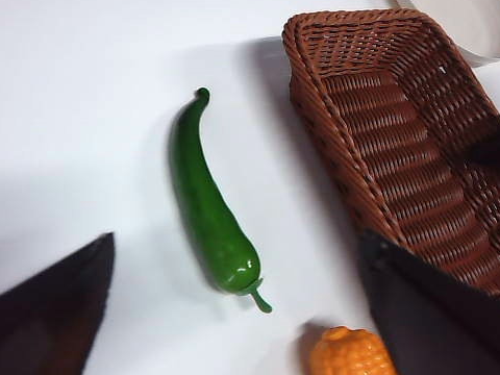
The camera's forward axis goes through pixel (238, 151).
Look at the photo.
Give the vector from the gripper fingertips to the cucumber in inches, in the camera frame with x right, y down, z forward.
(-0.8, 0.1, 6.9)
